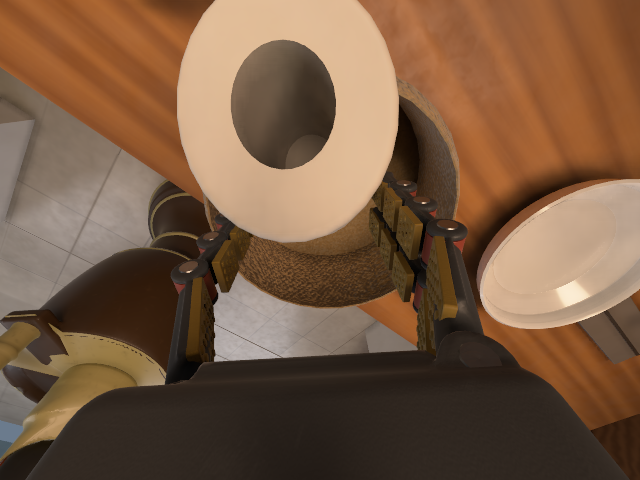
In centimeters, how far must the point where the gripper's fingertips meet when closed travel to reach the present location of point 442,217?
20.8

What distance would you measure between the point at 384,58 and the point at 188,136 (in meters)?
0.08

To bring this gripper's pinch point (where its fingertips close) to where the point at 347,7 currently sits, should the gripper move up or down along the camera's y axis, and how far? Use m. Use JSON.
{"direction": "up", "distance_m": 0.068}

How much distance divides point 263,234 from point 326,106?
0.08m

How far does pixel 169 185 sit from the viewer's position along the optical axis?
3.691 ft

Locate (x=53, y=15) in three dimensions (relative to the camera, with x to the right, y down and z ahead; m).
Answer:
(-0.296, -0.250, 0.285)

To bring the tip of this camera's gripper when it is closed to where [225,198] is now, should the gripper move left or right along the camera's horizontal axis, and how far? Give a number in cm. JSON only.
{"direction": "left", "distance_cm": 3.3}

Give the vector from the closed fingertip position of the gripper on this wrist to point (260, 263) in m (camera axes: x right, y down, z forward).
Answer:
(-0.082, 0.049, 0.197)

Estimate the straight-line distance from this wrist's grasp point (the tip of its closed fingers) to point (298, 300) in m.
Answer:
0.20

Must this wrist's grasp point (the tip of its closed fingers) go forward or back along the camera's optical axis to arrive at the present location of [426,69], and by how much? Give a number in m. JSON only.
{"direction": "forward", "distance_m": 0.151}

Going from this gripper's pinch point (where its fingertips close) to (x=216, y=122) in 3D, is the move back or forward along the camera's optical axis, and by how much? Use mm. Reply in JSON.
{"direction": "back", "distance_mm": 70}

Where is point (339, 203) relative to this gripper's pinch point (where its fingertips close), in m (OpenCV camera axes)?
(0.011, 0.002, -0.073)

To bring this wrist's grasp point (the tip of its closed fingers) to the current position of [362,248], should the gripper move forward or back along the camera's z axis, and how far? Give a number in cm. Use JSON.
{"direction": "forward", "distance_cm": 27.6}

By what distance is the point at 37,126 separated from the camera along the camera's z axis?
3.724ft

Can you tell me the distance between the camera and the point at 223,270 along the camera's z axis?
0.12 metres

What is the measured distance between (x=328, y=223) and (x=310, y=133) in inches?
4.59

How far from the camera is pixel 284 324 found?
1.84 m

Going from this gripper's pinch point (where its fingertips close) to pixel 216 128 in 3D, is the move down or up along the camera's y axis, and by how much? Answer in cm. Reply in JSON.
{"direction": "up", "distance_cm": 2.7}

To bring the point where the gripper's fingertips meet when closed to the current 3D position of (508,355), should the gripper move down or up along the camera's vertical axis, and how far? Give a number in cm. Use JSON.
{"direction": "down", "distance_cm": 3.9}

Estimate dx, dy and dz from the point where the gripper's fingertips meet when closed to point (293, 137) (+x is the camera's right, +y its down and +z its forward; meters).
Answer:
(-0.016, -0.058, 0.015)
